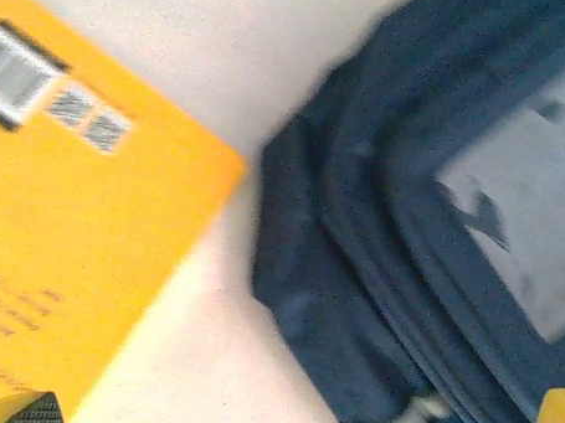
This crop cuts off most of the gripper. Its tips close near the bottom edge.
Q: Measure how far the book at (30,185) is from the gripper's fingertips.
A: 16.8 cm
